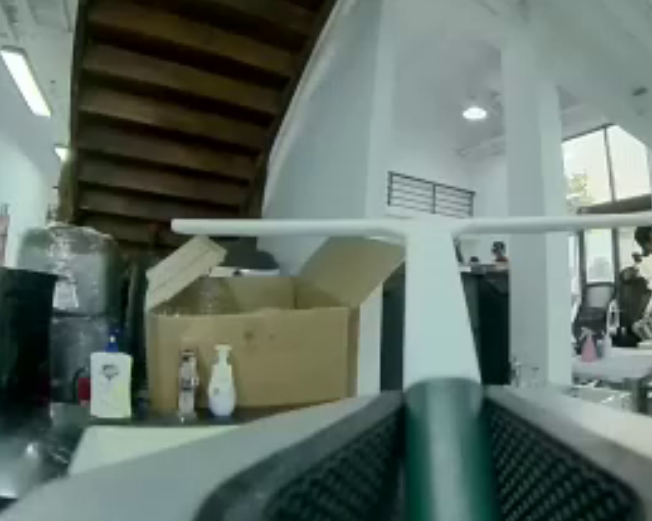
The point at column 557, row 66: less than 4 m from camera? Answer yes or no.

yes

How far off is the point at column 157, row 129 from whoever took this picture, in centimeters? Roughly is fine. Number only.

238

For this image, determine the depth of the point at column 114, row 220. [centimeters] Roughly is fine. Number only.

281

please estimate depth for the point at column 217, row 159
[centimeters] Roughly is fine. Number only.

260

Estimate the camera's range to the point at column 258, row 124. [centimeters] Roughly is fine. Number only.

247

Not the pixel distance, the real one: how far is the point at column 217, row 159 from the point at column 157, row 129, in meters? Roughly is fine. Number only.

0.44

